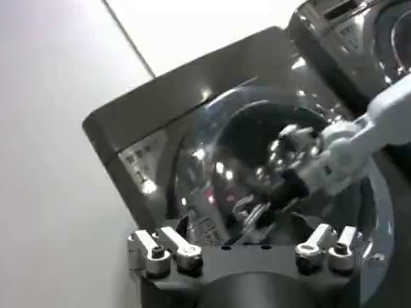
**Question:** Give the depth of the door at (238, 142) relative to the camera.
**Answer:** About 66.5 cm

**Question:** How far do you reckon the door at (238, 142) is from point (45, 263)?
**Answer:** About 105.0 cm

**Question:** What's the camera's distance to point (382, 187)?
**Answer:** About 58.7 cm

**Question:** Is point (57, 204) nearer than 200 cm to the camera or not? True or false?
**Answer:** True

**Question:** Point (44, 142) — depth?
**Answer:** About 139.8 cm

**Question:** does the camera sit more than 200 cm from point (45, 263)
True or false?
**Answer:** False

